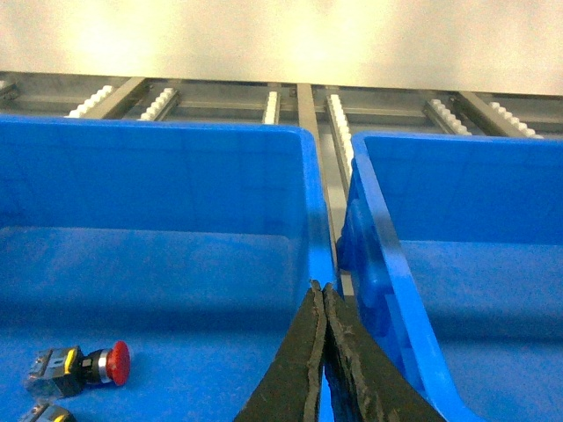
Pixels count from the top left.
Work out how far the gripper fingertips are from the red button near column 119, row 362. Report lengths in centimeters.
29
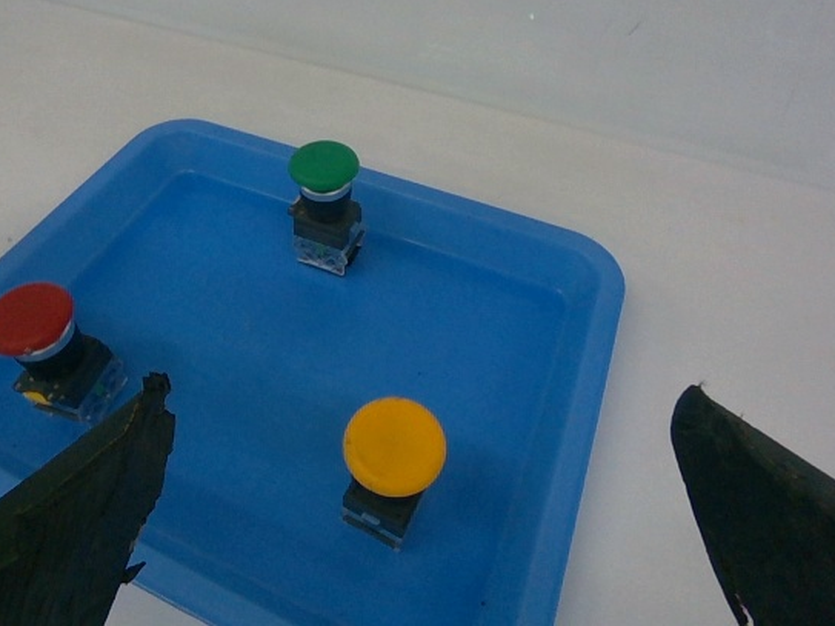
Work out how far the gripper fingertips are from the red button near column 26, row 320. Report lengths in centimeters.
23
